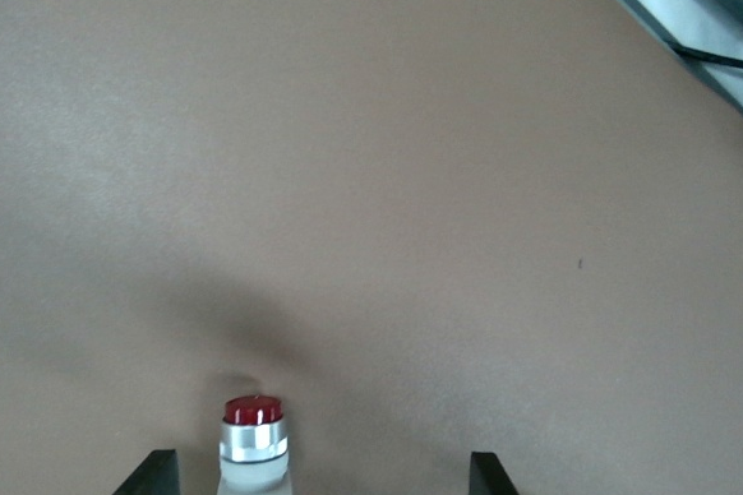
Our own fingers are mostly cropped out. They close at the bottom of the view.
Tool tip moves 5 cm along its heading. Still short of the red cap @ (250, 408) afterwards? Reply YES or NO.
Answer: NO
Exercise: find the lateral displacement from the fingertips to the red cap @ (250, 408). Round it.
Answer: Just about 0.03 m to the left.
